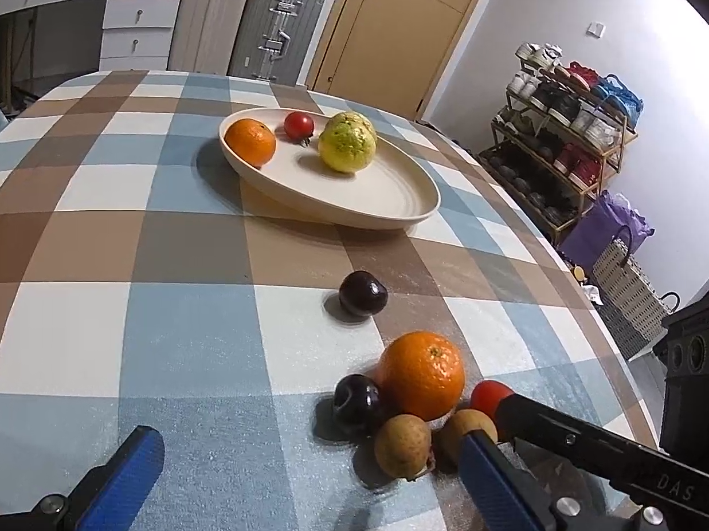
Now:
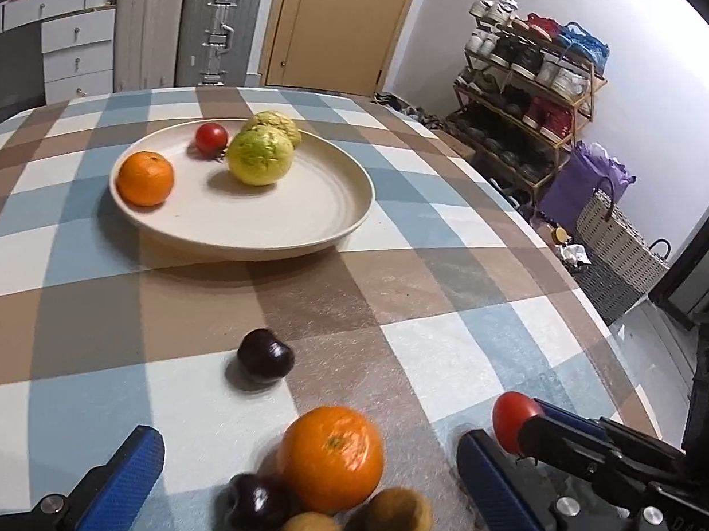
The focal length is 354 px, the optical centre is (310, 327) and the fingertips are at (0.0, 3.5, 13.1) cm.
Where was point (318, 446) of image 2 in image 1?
[422, 353]
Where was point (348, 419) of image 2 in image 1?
[442, 339]
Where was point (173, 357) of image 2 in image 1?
[278, 284]
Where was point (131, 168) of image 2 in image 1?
[240, 130]
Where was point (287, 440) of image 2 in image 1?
[389, 354]
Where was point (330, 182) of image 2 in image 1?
[397, 181]
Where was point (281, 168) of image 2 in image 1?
[364, 159]
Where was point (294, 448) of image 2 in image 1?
[399, 356]
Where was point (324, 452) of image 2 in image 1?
[427, 358]
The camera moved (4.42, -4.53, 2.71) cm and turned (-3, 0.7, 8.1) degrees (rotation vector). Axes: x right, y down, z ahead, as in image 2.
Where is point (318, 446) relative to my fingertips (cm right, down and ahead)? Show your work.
Same point in image 1: (422, 353)
Lens distortion: small
Without the rotation = (422, 353) rotated by (3, -0.7, -8.1) degrees = (418, 319)
Disparity in y = 319 − 446 = -127 px
Pixels from centre = 319 − 327 = -8 px
Depth = (focal length × move down − pixels from centre × move ahead) / disparity = (354 × (-4.53) − (-8) × 2.71) / (-127) = (-1603.62 − (-21.68)) / (-127) = -1581.94 / (-127) = 12.5 cm
Right of the camera ≈ 0.3 cm
Down from the camera ≈ 4.4 cm
Offset = (right, down, depth) − fingertips = (0.3, 4.4, 12.5) − (0.0, 3.5, 13.1) = (0.3, 0.9, -0.6) cm
Between the fingers? yes
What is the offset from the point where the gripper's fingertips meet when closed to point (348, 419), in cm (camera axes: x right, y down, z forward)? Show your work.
Same point in image 1: (442, 339)
Lens distortion: small
Without the rotation = (442, 339) rotated by (3, -0.7, -8.1) degrees = (436, 302)
Disparity in y = 302 − 419 = -117 px
Pixels from centre = 302 − 327 = -25 px
Depth = (focal length × move down − pixels from centre × move ahead) / disparity = (354 × (-4.53) − (-25) × 2.71) / (-117) = (-1603.62 − (-67.75)) / (-117) = -1535.87 / (-117) = 13.1 cm
Right of the camera = (x − centre x) × depth / focal length = (348 − 310) × 13.1 / 354 = 1.4 cm
Down from the camera = (y − centre y) × depth / focal length = (419 − 327) × 13.1 / 354 = 3.4 cm
Offset = (right, down, depth) − fingertips = (1.4, 3.4, 13.1) − (0.0, 3.5, 13.1) = (1.4, -0.1, 0.0) cm
Between the fingers? yes
